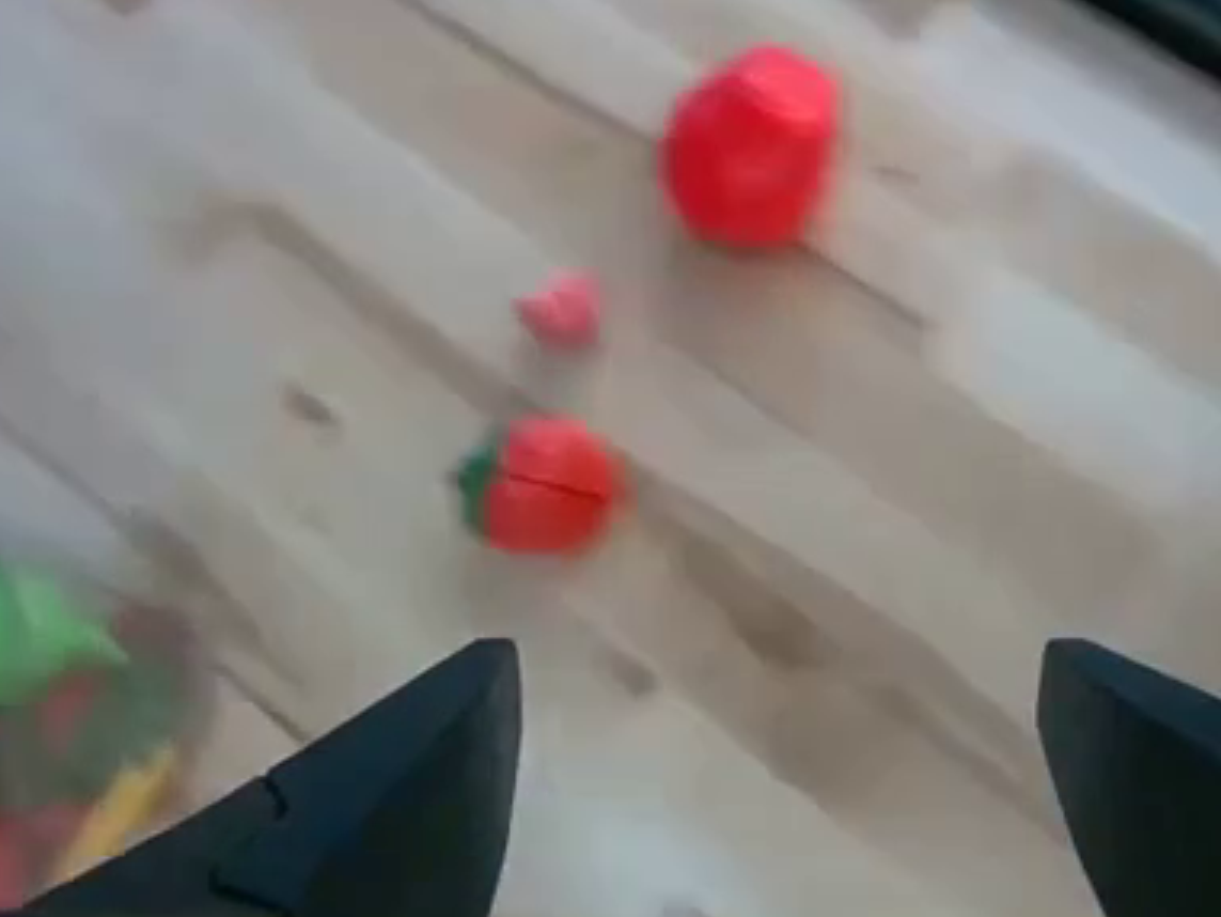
Query: Looking at the glossy red toy fruit at (761,113), how wide is it, in centimetres? Just the number.
Result: 5
